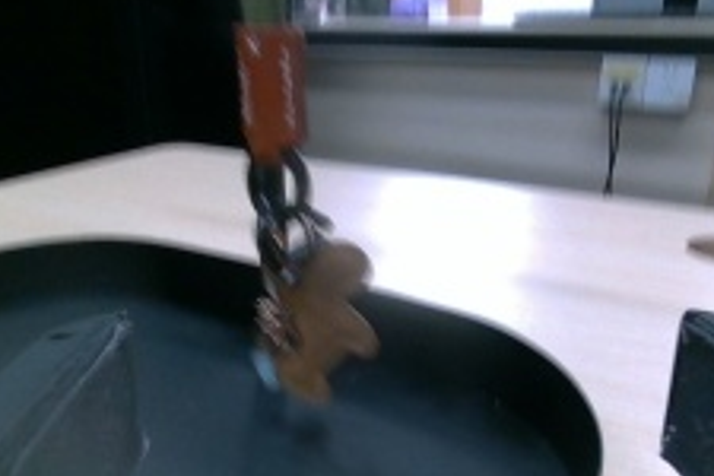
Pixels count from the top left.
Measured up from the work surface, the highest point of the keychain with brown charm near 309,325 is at 6.4 cm.
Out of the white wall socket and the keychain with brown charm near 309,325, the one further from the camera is the white wall socket.
